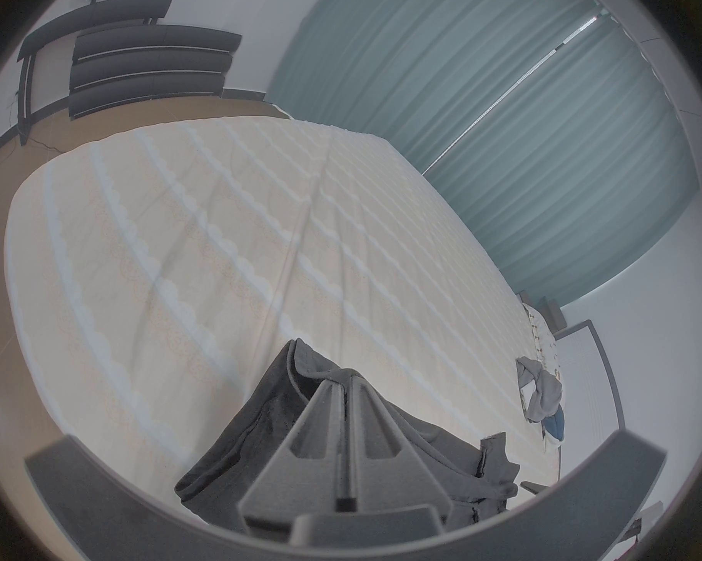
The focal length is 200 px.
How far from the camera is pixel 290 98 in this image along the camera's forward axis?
55.10 inches

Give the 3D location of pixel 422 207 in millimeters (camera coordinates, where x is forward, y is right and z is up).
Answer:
(676, 260, 263)

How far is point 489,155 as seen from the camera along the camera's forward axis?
3.405 feet

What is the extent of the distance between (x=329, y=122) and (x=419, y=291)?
5.595ft

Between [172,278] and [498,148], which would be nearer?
[172,278]

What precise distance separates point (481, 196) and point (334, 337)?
1.525 metres

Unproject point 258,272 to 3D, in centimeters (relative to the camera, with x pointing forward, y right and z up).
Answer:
(20.3, -10.0, 0.9)

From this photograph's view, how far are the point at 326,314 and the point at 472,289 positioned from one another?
53.2cm

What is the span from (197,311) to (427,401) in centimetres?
30.5

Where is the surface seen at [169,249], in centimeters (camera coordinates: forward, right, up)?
(15.1, -17.8, 3.0)

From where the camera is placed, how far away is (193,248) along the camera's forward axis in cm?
16.8

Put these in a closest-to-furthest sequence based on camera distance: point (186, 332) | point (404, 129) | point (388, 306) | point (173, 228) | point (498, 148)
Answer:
point (186, 332)
point (173, 228)
point (388, 306)
point (498, 148)
point (404, 129)

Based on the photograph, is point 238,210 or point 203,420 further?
point 238,210

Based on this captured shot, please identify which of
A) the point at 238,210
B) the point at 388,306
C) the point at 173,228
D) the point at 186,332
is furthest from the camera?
the point at 388,306

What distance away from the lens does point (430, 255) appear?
0.492 m

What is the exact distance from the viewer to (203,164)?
8.65 inches

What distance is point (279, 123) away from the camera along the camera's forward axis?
1.308ft

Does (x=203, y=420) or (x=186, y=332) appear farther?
(x=186, y=332)

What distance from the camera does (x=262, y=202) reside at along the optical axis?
25.6 centimetres

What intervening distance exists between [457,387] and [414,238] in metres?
0.344

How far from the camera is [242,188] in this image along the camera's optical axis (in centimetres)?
24.5

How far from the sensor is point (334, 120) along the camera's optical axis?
4.484 feet

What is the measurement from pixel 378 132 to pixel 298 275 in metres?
1.541
